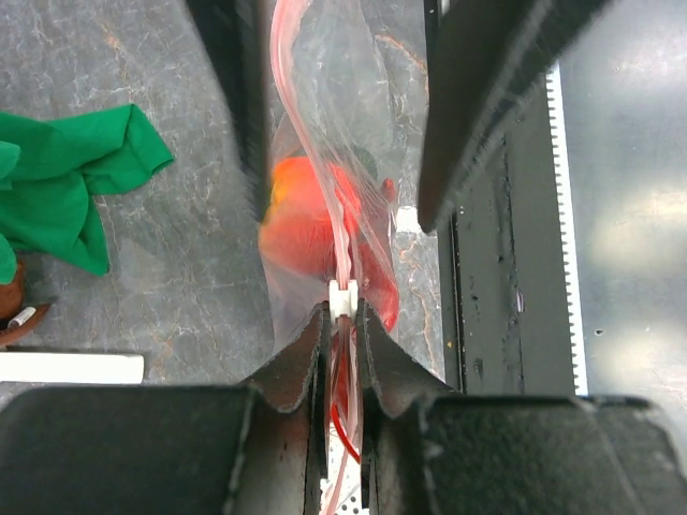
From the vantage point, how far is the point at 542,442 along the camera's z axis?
32mm

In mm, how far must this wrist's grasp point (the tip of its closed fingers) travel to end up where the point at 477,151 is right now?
72

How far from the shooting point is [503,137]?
1.533 feet

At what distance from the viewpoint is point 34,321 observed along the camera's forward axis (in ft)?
1.412

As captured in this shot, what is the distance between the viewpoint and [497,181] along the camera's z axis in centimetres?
46.3

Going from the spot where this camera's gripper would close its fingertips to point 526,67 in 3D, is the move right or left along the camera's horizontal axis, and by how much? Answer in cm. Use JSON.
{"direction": "right", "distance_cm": 3.8}

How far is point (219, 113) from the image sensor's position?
0.478 meters

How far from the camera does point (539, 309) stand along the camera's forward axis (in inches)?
17.60

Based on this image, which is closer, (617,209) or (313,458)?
(313,458)

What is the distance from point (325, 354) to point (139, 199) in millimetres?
433

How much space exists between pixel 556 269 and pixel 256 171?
426 mm

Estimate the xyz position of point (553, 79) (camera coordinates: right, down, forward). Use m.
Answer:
(0.232, -0.204, 0.474)

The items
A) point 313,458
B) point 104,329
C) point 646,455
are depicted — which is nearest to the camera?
point 646,455

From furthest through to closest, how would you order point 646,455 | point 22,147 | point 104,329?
point 104,329, point 22,147, point 646,455

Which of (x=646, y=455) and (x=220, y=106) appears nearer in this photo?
(x=646, y=455)

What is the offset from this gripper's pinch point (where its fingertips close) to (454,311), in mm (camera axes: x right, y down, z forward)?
(115, 39, 307)

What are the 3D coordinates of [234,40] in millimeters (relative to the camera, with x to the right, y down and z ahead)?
(-22, -42, 80)

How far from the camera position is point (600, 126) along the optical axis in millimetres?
469

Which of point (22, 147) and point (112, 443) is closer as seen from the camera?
point (112, 443)

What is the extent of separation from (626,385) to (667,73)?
0.354 metres

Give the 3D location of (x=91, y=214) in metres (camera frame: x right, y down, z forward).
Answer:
(-0.282, -0.049, 0.456)

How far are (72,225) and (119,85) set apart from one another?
177 millimetres

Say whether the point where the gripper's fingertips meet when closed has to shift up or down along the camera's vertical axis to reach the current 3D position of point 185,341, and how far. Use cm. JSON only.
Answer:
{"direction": "down", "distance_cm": 7.1}

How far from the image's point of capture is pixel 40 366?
43.2 cm

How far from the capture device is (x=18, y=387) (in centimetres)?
44.9

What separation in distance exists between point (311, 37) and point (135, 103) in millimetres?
216

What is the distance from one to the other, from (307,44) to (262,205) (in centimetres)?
42.2
